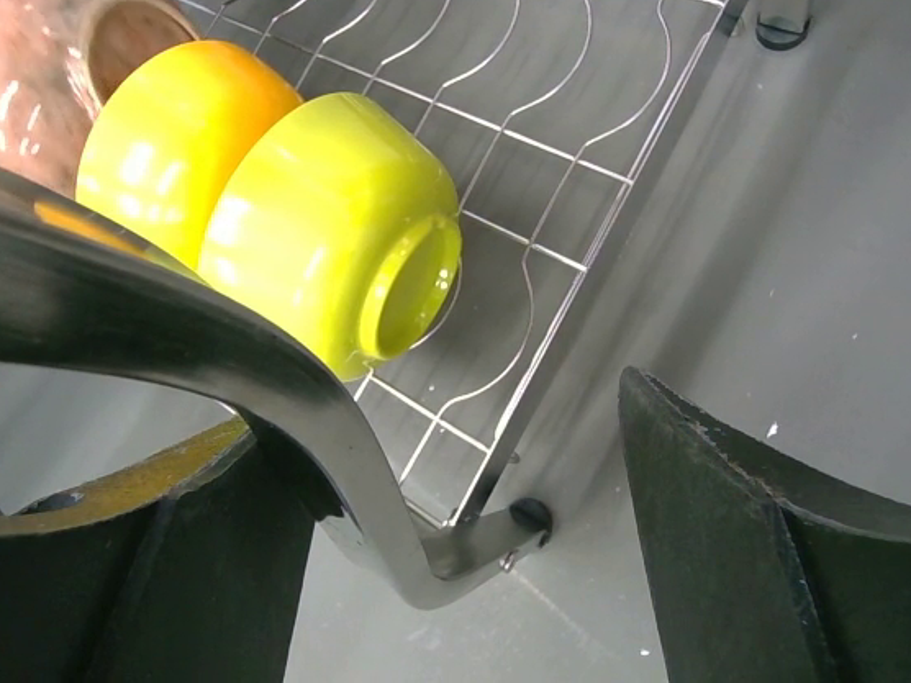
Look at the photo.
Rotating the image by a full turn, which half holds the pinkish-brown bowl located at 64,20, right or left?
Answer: left
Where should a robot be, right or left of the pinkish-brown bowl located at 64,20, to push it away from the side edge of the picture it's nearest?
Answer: left
